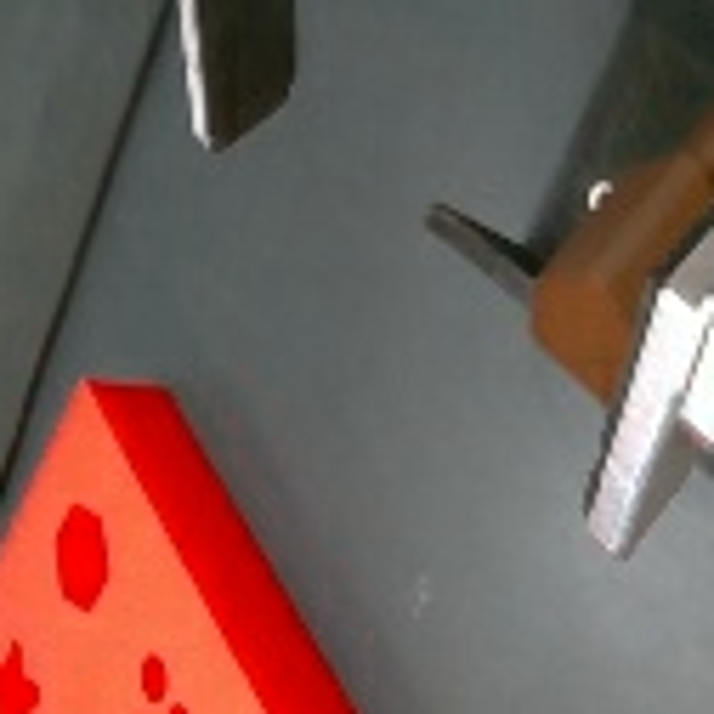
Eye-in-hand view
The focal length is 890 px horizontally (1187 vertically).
From the viewpoint of this photo, pixel <133, 240> is 18 in away.
The distance from pixel <229, 569> to pixel <501, 376> is 5 in.
The actual distance between pixel <580, 677> and pixel <133, 240> is close to 11 in.
The estimated depth of pixel <246, 223> from the camera is 16 in.
Relative to the camera, pixel <501, 376> sits at a depth of 13 in.
From where the picture was taken, pixel <229, 569> is about 15 in away.
